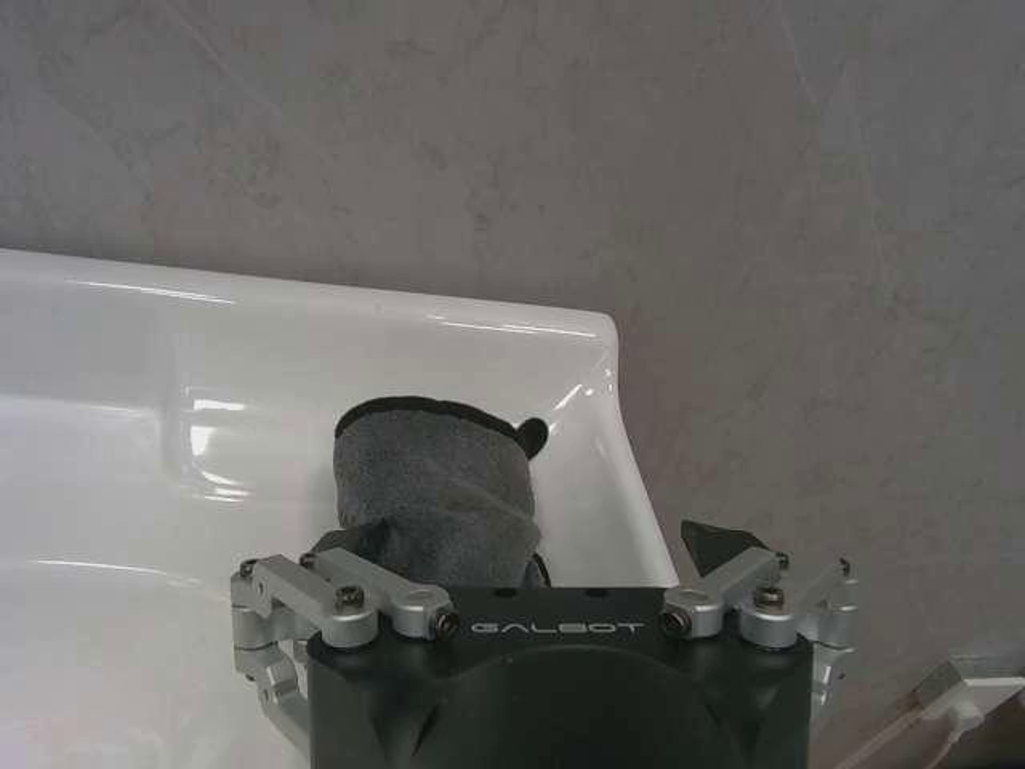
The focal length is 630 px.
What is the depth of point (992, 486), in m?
0.513
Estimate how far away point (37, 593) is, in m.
0.245
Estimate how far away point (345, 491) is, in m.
0.243
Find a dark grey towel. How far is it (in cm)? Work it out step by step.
Position in the image: (433, 473)
Edges: (334, 477), (532, 506)
Span in pixels = sqrt((532 - 334)^2 + (506 - 477)^2) = 200 px
Physical span ≈ 8.0 cm
Depth = focal length * physical span / span in pixels = 630 * 8.0 / 200 = 25.2 cm
